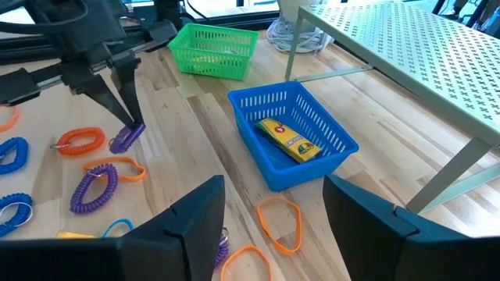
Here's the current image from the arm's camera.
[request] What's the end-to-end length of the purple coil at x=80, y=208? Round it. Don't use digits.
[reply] Six centimetres.
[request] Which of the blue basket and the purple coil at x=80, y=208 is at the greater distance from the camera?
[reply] The blue basket.
